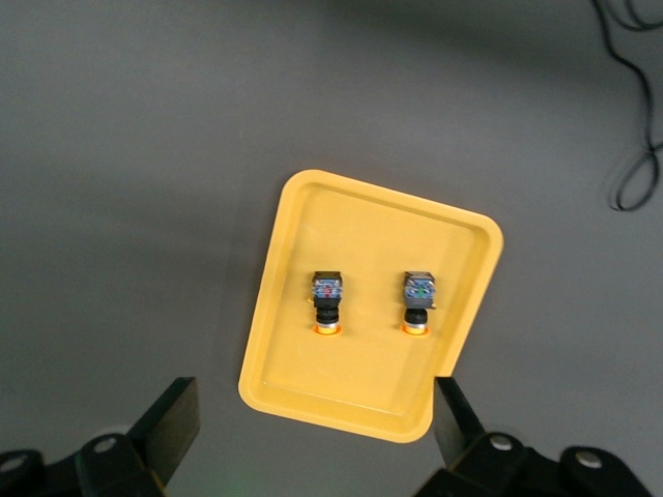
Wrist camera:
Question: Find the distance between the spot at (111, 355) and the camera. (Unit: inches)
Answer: 21.8 inches

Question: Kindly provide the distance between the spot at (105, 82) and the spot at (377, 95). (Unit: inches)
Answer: 12.2 inches

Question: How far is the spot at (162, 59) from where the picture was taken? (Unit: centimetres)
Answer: 44.5 centimetres

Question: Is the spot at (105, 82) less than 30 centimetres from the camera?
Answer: no

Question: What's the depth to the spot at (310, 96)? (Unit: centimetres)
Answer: 45.4 centimetres

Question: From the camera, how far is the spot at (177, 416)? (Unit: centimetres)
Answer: 13.3 centimetres

